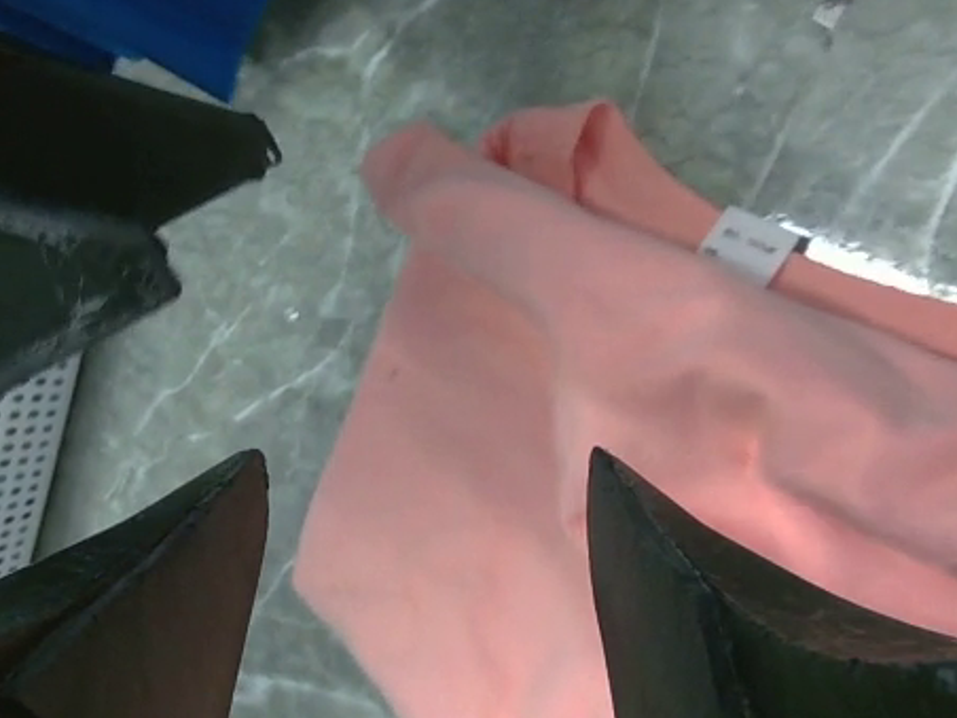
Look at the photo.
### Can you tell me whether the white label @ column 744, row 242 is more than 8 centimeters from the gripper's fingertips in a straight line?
Yes.

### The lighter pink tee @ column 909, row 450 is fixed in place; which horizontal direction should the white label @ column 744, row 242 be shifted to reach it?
Right.

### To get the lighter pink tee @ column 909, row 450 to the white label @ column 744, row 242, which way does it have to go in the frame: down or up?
Up.

